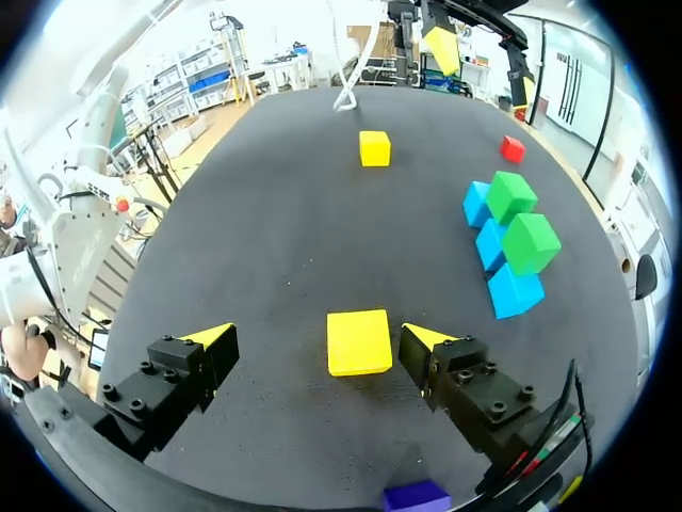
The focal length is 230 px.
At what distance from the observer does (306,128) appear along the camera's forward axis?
0.313 m

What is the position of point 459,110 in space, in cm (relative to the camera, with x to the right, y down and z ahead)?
(29.3, -30.1, 36.0)

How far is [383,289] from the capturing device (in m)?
0.146

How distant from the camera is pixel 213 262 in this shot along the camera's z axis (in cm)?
17.2

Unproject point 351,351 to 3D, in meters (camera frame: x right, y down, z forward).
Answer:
(0.012, 0.048, 0.096)

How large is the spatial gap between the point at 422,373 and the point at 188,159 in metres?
2.786

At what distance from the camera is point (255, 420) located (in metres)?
0.099

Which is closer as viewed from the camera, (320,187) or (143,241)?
(320,187)

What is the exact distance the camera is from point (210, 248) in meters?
0.183

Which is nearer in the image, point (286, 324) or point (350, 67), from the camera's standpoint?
point (286, 324)

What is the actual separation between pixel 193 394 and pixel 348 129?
34.0 centimetres

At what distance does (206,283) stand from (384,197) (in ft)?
0.562

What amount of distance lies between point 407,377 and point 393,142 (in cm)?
26.9

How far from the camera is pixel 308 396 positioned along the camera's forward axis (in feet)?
0.355

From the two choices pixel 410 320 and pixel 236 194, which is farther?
pixel 236 194

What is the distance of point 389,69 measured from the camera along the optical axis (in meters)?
2.493

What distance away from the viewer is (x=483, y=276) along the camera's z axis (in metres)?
0.140
